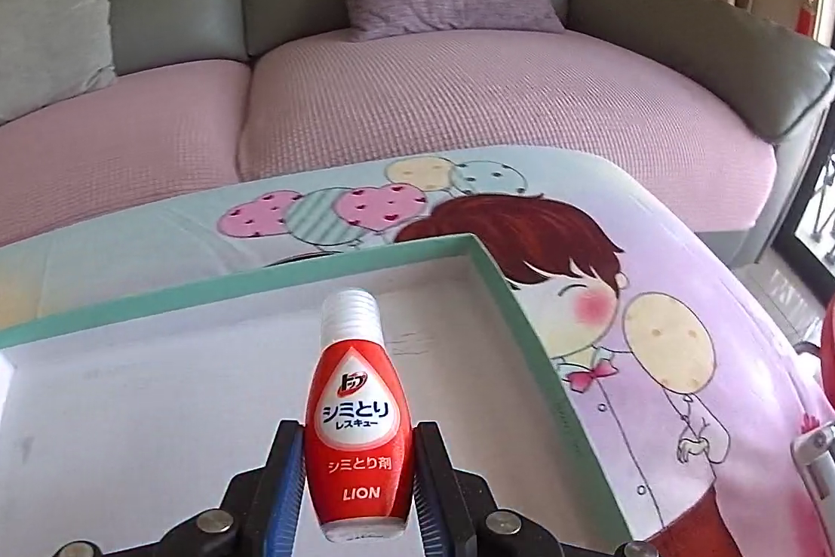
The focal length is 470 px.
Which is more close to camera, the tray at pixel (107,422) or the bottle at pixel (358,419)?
bottle
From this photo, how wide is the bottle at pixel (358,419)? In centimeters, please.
2.5
